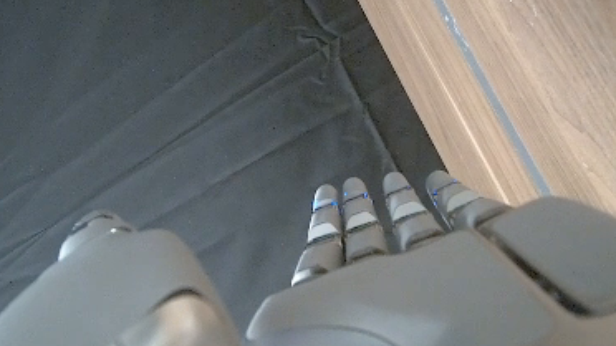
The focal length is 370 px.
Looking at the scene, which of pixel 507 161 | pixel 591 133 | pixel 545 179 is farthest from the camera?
pixel 507 161

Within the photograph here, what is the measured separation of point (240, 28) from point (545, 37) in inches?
20.80

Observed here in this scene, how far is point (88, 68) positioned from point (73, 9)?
0.392 feet

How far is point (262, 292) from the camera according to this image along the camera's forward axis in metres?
0.620

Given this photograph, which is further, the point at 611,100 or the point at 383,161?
the point at 383,161

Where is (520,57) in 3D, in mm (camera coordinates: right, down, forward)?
(157, -79, 267)

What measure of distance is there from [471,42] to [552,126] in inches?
3.95

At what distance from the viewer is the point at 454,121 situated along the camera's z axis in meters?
0.457

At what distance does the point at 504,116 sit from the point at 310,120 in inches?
13.45

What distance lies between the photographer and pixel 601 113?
21.8 centimetres

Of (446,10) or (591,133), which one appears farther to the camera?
(446,10)

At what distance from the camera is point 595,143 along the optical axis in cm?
23.5

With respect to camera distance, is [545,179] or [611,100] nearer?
[611,100]

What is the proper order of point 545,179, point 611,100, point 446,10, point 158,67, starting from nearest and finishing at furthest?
1. point 611,100
2. point 545,179
3. point 446,10
4. point 158,67

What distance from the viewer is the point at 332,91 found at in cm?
62.2

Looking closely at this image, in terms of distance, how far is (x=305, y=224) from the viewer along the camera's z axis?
617 mm

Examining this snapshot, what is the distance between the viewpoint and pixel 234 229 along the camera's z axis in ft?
2.080

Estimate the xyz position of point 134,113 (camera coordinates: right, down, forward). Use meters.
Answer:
(-0.317, -0.101, 0.679)

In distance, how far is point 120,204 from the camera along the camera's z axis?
2.199 feet

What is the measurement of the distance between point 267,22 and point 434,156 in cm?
35.9

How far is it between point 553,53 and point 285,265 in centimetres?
48.1

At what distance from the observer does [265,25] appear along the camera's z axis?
2.128 feet

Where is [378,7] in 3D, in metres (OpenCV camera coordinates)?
(0.104, -0.224, 0.534)
